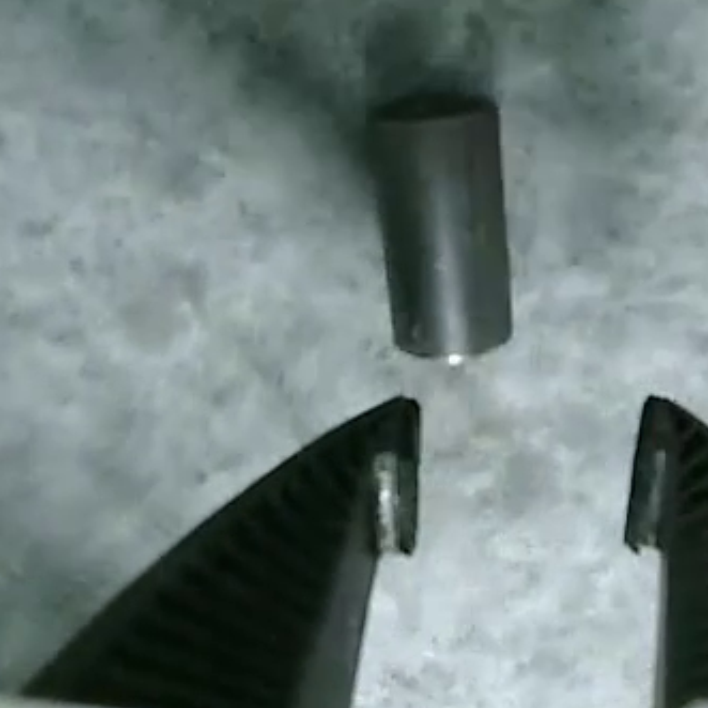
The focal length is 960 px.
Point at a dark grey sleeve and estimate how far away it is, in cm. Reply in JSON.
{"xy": [445, 229], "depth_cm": 13.5}
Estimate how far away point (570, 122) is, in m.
0.142
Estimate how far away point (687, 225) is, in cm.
14.8
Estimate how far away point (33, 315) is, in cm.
14.7
